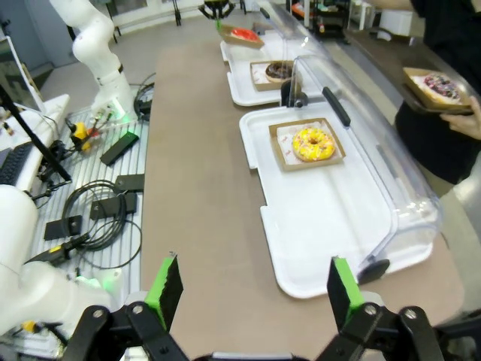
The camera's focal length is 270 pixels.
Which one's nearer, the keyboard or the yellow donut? the yellow donut
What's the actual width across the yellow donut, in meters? 0.093 m
